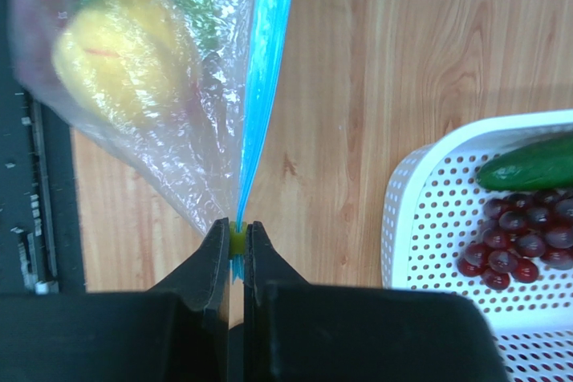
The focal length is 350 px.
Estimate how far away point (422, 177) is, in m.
0.24
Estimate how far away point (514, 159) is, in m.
0.30
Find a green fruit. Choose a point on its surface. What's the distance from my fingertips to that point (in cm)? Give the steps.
Where the fingertips would meet: at (234, 228), depth ≈ 14.9 cm
Green fruit: at (542, 165), depth ≈ 29.4 cm
Forward = object depth − fingertip depth = 29.4 − 14.9 = 14.5 cm
Right of the fingertips ≈ 26.5 cm
Down from the fingertips ≈ -3.6 cm
Straight-line distance = √(forward² + right² + down²) = √(14.5² + 26.5² + (-3.6)²) = 30.4 cm
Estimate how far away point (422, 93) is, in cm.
32.1
